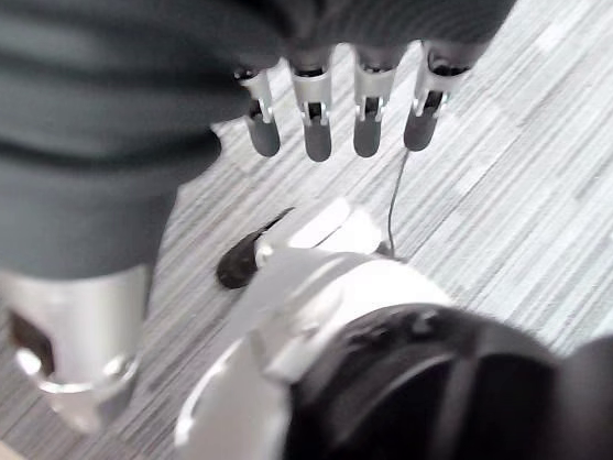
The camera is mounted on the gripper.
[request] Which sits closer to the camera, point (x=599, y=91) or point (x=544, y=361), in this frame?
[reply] Point (x=544, y=361)
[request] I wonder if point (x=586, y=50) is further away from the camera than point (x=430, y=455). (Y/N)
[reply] Y
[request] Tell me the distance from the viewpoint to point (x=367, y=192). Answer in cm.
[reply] 57.5 centimeters
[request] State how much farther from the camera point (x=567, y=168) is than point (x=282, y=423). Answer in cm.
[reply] 55.2 centimeters
